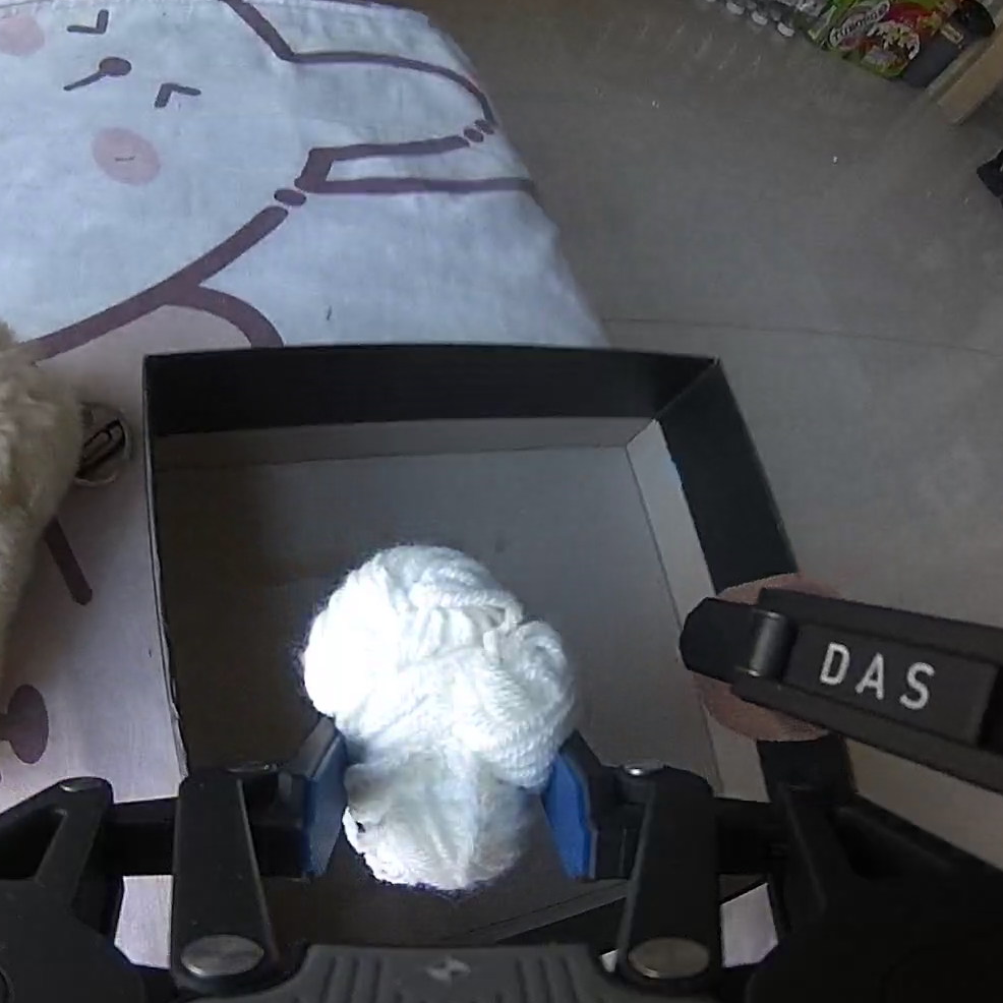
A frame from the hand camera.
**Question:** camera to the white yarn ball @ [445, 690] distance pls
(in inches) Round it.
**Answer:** 5 in

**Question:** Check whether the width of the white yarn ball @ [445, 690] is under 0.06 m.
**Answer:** Yep

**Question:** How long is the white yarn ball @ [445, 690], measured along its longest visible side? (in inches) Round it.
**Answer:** 3 in

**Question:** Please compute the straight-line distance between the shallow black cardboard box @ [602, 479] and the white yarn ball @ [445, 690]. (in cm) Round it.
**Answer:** 20 cm

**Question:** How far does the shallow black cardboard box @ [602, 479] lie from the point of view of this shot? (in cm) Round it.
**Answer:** 31 cm

